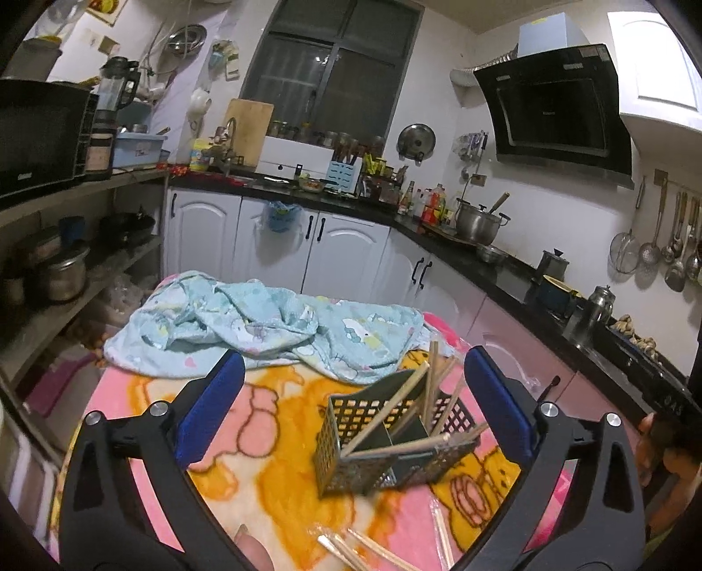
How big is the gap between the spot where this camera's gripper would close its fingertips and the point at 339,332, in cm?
42.4

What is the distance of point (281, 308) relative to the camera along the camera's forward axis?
541 mm

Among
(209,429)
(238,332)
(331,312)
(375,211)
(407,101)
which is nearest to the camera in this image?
(209,429)

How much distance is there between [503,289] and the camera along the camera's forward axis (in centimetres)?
68.6

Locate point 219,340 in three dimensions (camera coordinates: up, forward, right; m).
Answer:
(-0.109, 0.440, -0.237)

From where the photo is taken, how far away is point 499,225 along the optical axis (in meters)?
1.149

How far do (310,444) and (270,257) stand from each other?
1.211 meters

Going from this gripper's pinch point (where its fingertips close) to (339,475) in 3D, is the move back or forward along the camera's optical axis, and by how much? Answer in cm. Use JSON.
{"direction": "forward", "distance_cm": 9.9}

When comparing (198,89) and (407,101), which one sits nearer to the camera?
(198,89)

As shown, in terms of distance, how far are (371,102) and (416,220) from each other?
1.025 meters

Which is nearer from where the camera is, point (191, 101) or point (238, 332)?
point (238, 332)

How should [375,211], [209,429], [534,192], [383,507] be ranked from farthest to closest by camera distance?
[375,211]
[534,192]
[383,507]
[209,429]

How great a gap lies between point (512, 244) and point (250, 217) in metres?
1.408

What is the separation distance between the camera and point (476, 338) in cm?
77.6

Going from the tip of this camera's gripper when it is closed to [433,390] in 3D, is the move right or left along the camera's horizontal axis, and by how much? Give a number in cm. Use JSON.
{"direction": "right", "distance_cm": 9.4}

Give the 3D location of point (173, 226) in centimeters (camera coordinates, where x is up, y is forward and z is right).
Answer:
(28.4, 120.4, -94.5)

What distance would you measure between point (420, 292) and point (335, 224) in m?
0.591

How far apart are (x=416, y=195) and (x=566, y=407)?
1.748 m

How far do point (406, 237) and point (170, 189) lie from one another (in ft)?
4.130

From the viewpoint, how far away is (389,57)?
1614mm

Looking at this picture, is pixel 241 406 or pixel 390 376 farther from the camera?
pixel 241 406

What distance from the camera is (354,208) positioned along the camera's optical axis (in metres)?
1.444

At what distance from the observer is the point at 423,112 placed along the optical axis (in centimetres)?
175.2

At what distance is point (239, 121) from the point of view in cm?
148.9

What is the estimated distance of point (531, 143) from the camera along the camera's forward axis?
1.035 meters

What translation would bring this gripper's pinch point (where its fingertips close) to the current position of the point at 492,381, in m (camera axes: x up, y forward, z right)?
(-0.003, -0.045, 0.053)

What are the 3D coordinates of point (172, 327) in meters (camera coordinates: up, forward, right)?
(-0.086, 0.408, -0.322)
